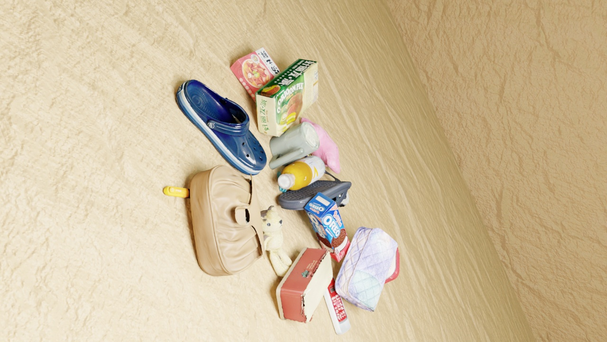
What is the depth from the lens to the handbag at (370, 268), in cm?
110.6
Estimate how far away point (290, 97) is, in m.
1.105
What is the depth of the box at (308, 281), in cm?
94.6
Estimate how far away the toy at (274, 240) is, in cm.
93.8
